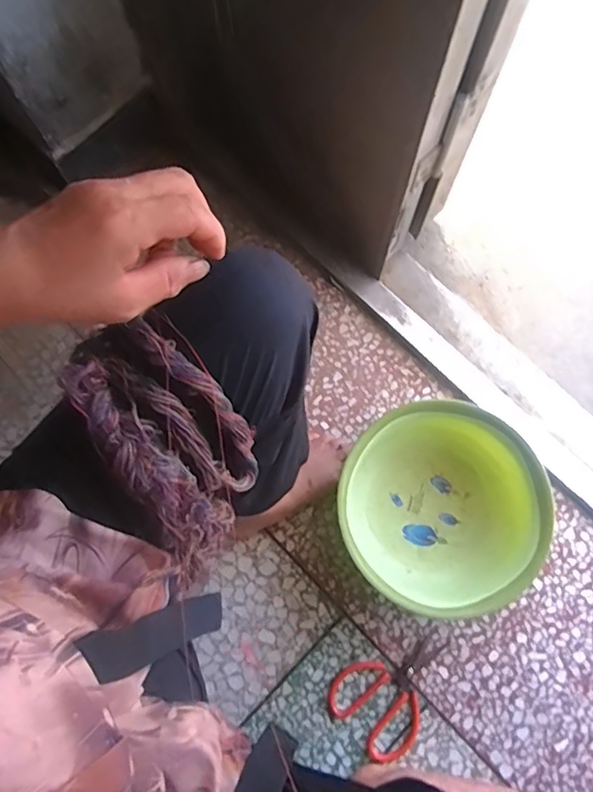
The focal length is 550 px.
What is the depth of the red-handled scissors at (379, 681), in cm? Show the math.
Opposite edges: (432, 628), (386, 764)
True size parallel to the image plane ≈ 19.1 cm
Size in the image = √((432 − 386)² + (764 − 628)²) = 144 px
Depth = focal length × true size / size in the image = 550 × 19.1 / 144 = 73.0 cm
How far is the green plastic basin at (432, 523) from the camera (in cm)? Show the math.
Opposite edges: (336, 509), (555, 509)
True size parallel to the image plane ≈ 29.0 cm
Size in the image = 555 − 336 = 219 px
Depth = focal length × true size / size in the image = 550 × 29.0 / 219 = 72.8 cm
